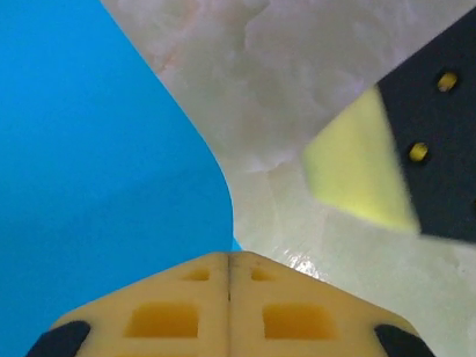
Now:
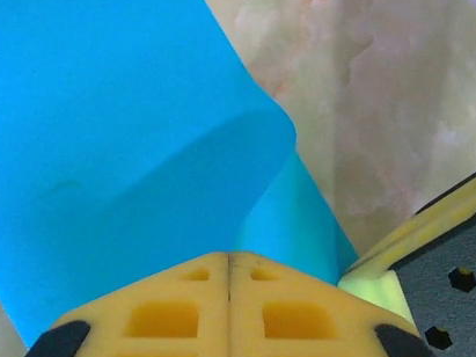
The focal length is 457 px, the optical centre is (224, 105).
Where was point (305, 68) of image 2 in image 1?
[195, 39]
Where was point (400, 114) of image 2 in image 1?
[301, 71]
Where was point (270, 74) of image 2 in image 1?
[158, 49]
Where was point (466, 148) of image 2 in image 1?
hidden
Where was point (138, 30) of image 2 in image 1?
[16, 23]
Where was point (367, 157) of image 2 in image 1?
[267, 115]
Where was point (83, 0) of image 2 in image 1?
out of view
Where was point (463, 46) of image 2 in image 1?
out of view
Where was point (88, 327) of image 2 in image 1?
on the gripper
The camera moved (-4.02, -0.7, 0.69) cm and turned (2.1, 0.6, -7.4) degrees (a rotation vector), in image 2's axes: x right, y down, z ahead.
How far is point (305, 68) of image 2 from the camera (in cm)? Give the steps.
Same point in image 1: (195, 39)
Lens distortion: small
Without the rotation = (195, 39) rotated by (-2.1, -0.6, 7.4) degrees = (198, 52)
Parallax in x = 198 - 305 = -107 px
Pixels from centre = 198 - 224 = -26 px
Depth = (focal length × move right - pixels from centre × move ahead) / parallax = (457 × (-4.02) - (-26) × 0.69) / (-107) = (-1837.14 - (-17.94)) / (-107) = -1819.2 / (-107) = 17.0 cm
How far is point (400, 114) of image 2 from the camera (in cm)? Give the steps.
Same point in image 1: (301, 71)
Lens distortion: small
Without the rotation = (301, 71) rotated by (-2.1, -0.6, 7.4) degrees = (299, 98)
Parallax in x = 299 - 400 = -101 px
Pixels from centre = 299 - 224 = 75 px
Depth = (focal length × move right - pixels from centre × move ahead) / parallax = (457 × (-4.02) - 75 × 0.69) / (-101) = (-1837.14 - 51.75) / (-101) = -1888.89 / (-101) = 18.7 cm
